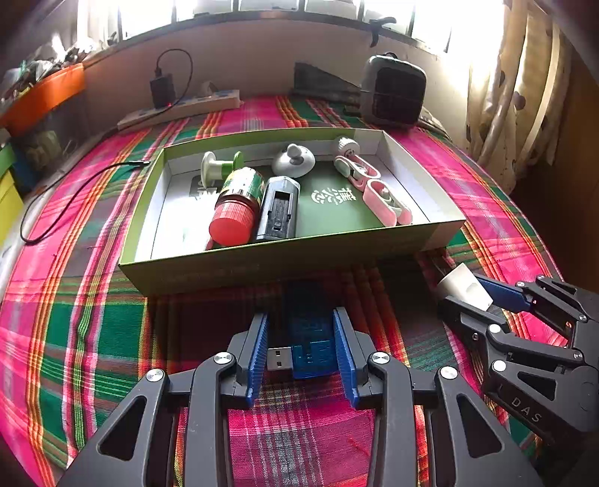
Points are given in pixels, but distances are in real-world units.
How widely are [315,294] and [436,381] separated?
0.08 meters

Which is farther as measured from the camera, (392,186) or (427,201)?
(392,186)

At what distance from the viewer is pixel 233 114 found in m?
0.33

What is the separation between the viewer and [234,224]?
0.13m

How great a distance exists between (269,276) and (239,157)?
10.7 centimetres

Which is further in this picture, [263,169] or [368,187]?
[263,169]

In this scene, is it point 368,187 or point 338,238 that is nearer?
point 338,238

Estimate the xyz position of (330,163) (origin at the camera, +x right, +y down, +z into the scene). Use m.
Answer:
(0.034, -0.096, 0.229)

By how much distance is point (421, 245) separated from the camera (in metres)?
0.16

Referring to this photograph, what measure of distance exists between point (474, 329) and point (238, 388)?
0.414ft

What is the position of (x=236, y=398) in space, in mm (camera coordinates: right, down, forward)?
(-21, 47, 63)

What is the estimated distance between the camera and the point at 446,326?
0.426ft

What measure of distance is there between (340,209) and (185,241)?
0.12 meters

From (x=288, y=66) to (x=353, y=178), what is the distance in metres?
0.39

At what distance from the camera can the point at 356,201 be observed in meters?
0.20

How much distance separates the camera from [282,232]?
0.14m

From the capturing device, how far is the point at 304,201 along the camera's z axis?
189 mm

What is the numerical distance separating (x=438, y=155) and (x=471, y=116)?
27.2 centimetres

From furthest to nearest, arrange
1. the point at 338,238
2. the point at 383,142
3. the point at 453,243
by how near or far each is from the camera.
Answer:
the point at 383,142 → the point at 453,243 → the point at 338,238

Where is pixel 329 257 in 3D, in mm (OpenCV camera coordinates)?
(18, 2, 136)

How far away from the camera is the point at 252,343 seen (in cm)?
8.9

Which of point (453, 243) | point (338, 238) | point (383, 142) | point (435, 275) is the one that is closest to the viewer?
point (338, 238)

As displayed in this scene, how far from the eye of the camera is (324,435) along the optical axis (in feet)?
0.29
